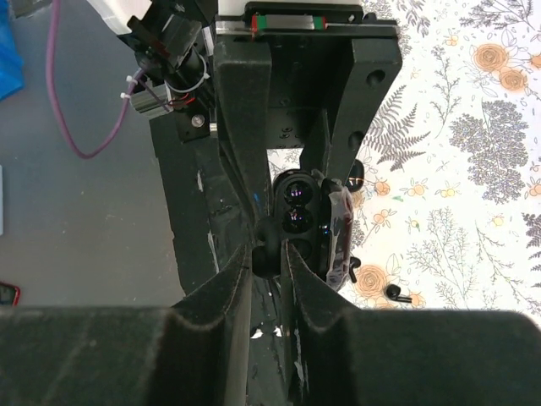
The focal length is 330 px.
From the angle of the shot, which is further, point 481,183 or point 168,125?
point 168,125

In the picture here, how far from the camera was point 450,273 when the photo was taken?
15.16 inches

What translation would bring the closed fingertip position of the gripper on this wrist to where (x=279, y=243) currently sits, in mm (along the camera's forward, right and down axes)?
(-7, 5, -4)

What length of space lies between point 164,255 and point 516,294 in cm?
43.3

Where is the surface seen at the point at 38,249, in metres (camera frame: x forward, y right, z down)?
(0.500, -0.354, 0.066)

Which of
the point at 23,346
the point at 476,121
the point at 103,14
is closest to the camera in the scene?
the point at 23,346

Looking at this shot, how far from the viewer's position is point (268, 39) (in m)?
0.129

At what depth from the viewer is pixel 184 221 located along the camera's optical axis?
46.2cm

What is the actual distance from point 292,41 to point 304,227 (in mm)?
86

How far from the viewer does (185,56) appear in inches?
16.73

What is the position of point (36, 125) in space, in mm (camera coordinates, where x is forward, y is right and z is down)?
(546, -389, -135)

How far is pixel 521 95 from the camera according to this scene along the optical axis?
1.336 feet

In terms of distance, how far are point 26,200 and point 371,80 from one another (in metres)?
0.577

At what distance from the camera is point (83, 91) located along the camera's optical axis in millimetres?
539

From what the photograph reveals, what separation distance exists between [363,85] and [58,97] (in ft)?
1.907

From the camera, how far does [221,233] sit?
1.473 feet

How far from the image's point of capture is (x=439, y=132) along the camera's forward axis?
418mm

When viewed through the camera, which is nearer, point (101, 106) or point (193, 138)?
point (193, 138)

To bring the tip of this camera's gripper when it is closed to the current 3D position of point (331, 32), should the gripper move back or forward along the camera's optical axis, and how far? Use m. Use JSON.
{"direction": "back", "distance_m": 0.019}

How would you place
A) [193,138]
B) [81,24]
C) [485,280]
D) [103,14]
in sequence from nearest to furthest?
1. [103,14]
2. [485,280]
3. [193,138]
4. [81,24]

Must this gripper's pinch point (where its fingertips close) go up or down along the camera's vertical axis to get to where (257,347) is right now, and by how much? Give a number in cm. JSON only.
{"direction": "down", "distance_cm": 15.6}

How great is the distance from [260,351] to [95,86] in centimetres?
48.0

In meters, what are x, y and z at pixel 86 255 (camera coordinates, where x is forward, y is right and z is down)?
(0.482, -0.269, 0.071)

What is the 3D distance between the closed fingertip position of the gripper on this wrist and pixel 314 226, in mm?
33

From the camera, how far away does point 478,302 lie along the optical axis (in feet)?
1.226

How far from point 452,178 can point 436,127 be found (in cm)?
6.9
